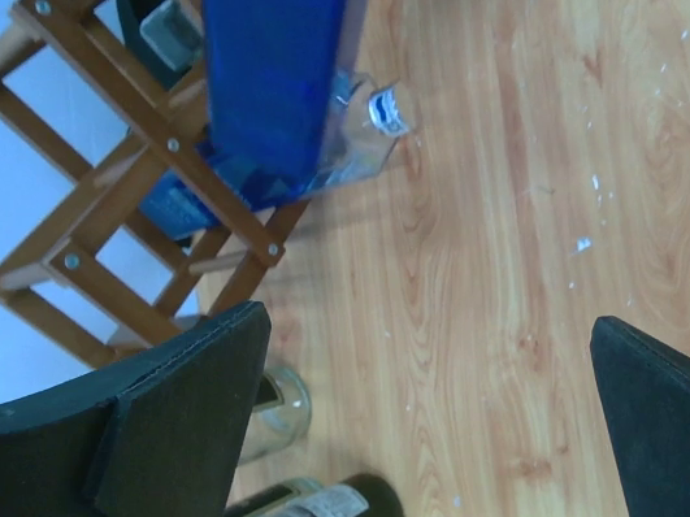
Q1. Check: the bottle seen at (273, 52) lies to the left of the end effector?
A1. Yes

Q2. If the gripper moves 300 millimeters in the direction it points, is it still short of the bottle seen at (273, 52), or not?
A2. No

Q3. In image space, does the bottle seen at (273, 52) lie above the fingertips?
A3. Yes

